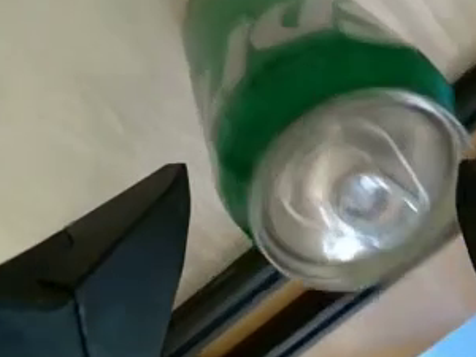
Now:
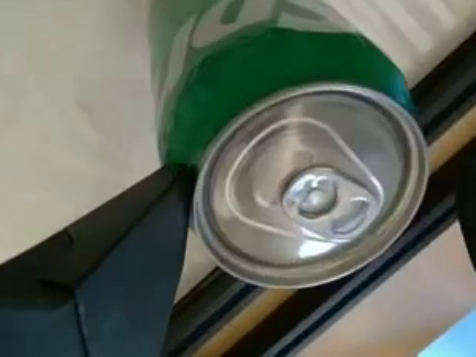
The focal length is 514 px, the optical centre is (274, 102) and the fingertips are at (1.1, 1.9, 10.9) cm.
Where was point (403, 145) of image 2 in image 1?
[448, 152]
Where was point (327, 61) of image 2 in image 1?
[383, 68]
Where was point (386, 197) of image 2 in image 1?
[429, 201]
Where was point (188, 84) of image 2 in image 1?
[251, 84]
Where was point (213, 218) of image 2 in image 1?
[267, 216]
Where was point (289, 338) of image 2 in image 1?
[291, 341]
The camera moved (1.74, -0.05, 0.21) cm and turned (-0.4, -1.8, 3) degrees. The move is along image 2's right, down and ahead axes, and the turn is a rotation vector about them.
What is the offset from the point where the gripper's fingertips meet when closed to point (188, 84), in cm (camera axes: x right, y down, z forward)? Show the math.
Same point in image 1: (251, 84)
Lens distortion: small
With the camera's turn undone = (251, 84) rotated by (0.4, 1.8, -3) degrees = (266, 81)
Parallax in x = 266 - 188 = 78 px
Pixels from centre = 266 - 274 = -8 px
Depth = (focal length * move right - pixels from centre * move ahead) / parallax = (514 * 1.74 - (-8) * 0.21) / 78 = (894.36 - (-1.68)) / 78 = 896.04 / 78 = 11.5 cm
Right of the camera = (x - centre x) * depth / focal length = (188 - 274) * 11.5 / 514 = -1.9 cm
Down from the camera = (y - centre y) * depth / focal length = (84 - 102) * 11.5 / 514 = -0.4 cm
From the fingertips = (right, down, depth) - fingertips = (-1.9, -0.4, 11.5) - (1.1, 1.9, 10.9) = (-3.0, -2.3, 0.6) cm
Would closing now pinch that exact spot? no
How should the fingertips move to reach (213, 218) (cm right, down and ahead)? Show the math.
Same point in image 1: (267, 216)
Lens distortion: small
With the camera's turn undone = (267, 216) rotated by (0.4, 1.8, -3) degrees = (289, 212)
Parallax in x = 289 - 213 = 76 px
Pixels from centre = 289 - 274 = 15 px
Depth = (focal length * move right - pixels from centre * move ahead) / parallax = (514 * 1.74 - 15 * 0.21) / 76 = (894.36 - 3.15) / 76 = 891.21 / 76 = 11.7 cm
Right of the camera = (x - centre x) * depth / focal length = (213 - 274) * 11.7 / 514 = -1.4 cm
Down from the camera = (y - centre y) * depth / focal length = (218 - 102) * 11.7 / 514 = 2.6 cm
From the fingertips = (right, down, depth) - fingertips = (-1.4, 2.6, 11.7) - (1.1, 1.9, 10.9) = (-2.5, 0.7, 0.8) cm
Would closing now pinch that exact spot? maybe
